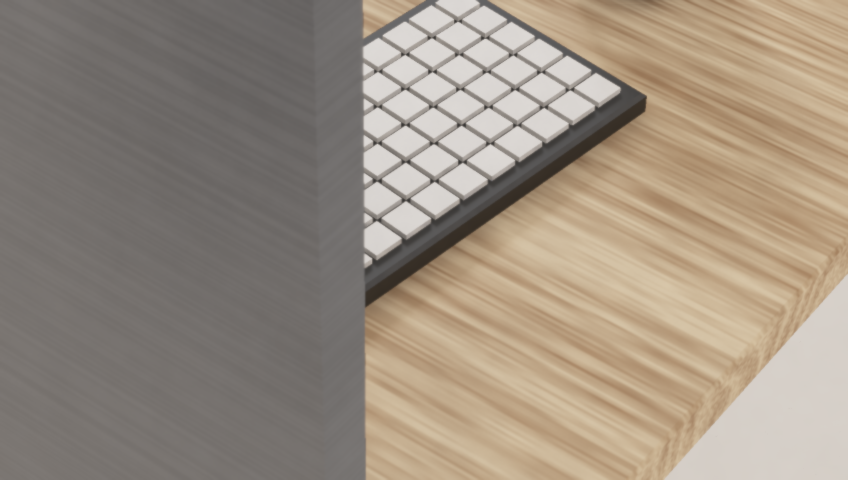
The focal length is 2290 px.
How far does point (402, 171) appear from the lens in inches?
42.39

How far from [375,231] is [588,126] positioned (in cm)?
12.8

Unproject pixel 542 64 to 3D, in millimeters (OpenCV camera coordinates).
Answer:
(59, -87, 1136)

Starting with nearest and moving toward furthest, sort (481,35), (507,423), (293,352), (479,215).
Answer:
(293,352) < (507,423) < (479,215) < (481,35)

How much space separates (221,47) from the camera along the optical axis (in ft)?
1.98

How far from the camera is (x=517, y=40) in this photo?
1149 mm

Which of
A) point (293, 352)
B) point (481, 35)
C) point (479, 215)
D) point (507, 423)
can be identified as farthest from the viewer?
point (481, 35)

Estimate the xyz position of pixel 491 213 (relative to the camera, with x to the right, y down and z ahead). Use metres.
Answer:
(0.032, -0.012, 1.073)

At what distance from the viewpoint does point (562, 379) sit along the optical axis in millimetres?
1005

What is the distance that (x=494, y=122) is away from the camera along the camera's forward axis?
110.3 cm

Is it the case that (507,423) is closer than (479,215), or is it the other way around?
(507,423)

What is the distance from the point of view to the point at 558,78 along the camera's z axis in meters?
1.13

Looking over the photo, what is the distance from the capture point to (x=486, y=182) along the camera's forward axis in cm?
107.4

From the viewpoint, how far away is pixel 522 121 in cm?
110.9

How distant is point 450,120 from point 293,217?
1.580ft

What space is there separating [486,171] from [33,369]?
0.35m

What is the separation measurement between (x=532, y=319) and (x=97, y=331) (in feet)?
1.11

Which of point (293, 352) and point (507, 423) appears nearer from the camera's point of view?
point (293, 352)

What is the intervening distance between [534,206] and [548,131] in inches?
1.55

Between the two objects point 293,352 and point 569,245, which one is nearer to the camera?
point 293,352

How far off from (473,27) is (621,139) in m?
0.10

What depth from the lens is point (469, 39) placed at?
1.15 m

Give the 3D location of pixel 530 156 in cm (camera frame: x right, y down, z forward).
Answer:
(5.1, -4.0, 109.0)
